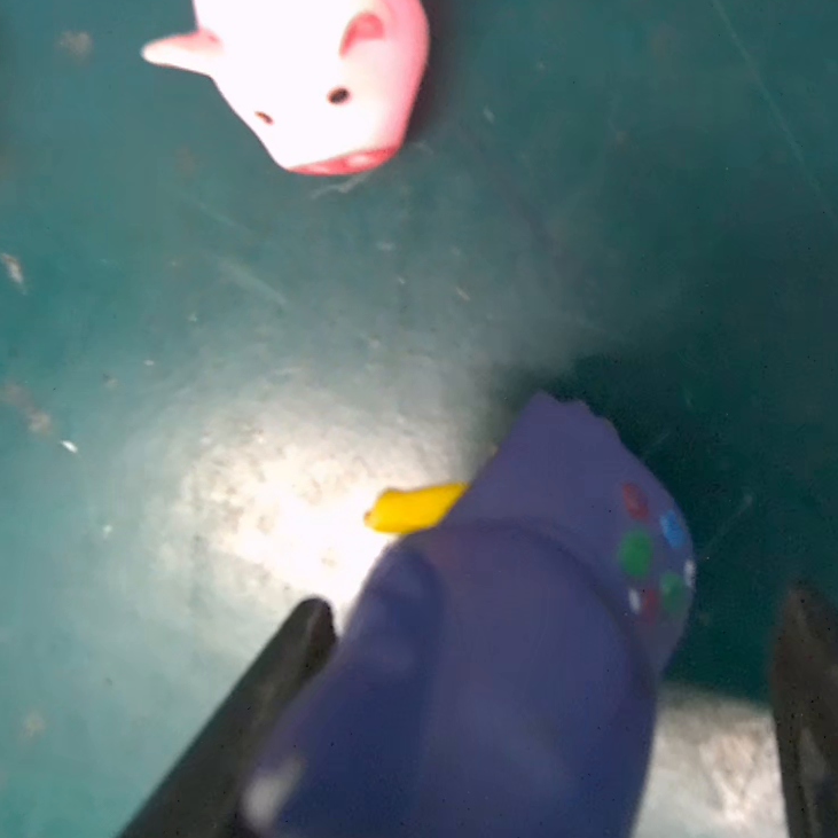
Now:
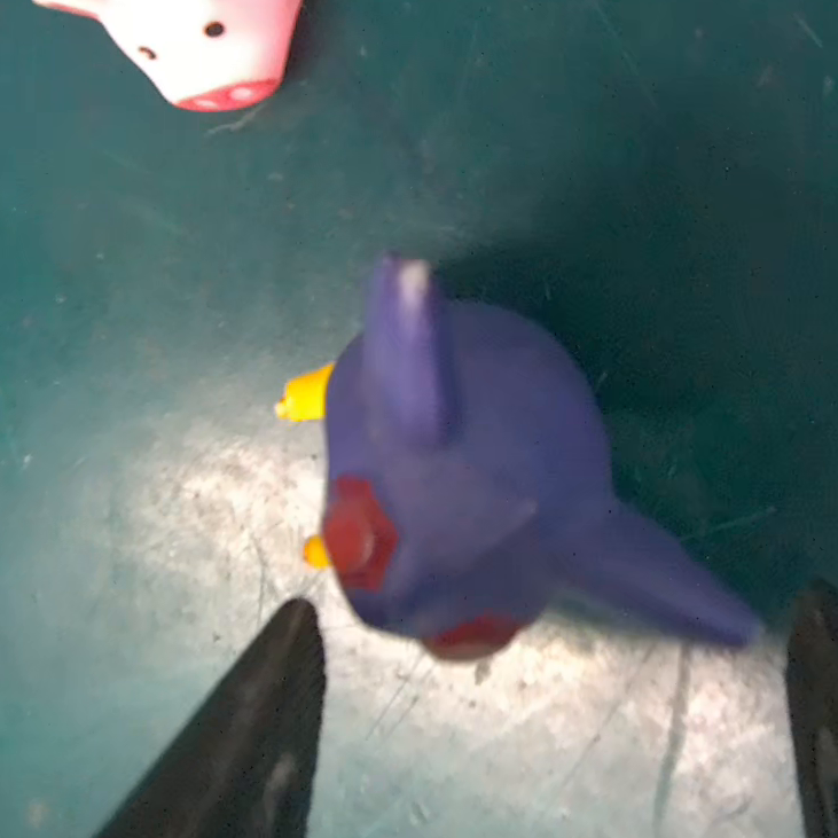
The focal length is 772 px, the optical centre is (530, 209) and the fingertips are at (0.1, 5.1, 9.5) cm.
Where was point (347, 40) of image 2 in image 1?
[472, 101]
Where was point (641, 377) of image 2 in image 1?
[791, 501]
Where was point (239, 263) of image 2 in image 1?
[342, 337]
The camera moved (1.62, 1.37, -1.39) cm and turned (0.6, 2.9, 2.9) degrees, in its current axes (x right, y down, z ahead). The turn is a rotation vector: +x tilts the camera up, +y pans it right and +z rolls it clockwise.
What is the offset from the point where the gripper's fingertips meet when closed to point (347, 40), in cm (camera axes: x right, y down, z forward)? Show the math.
Same point in image 1: (472, 101)
Lens distortion: small
Without the rotation = (472, 101) rotated by (-0.6, -2.9, -2.9) degrees = (427, 113)
Disparity in x = 427 − 347 = 80 px
Pixels from centre = 427 − 530 = -103 px
Depth = (focal length × move right − pixels from centre × move ahead) ÷ disparity = (772 × 1.62 − (-103) × (-1.39)) ÷ 80 = (1250.64 − 143.17) ÷ 80 = 1107.47 ÷ 80 = 13.8 cm
Right of the camera ≈ -3.3 cm
Down from the camera ≈ -2.8 cm
From the fingertips = (right, down, depth) − fingertips = (-3.3, -2.8, 13.8) − (0.1, 5.1, 9.5) = (-3.4, -7.9, 4.3) cm
Between the fingers? no
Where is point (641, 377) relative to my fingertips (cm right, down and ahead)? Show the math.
Same point in image 1: (791, 501)
Lens distortion: small
Without the rotation = (791, 501) rotated by (-0.6, -2.9, -2.9) degrees = (763, 493)
Disparity in x = 763 − 641 = 122 px
Pixels from centre = 763 − 530 = 233 px
Depth = (focal length × move right − pixels from centre × move ahead) ÷ disparity = (772 × 1.62 − 233 × (-1.39)) ÷ 122 = (1250.64 − (-323.87)) ÷ 122 = 1574.51 ÷ 122 = 12.9 cm
Right of the camera ≈ 1.9 cm
Down from the camera ≈ 2.6 cm
From the fingertips = (right, down, depth) − fingertips = (1.9, 2.6, 12.9) − (0.1, 5.1, 9.5) = (1.8, -2.5, 3.4) cm
Between the fingers? no
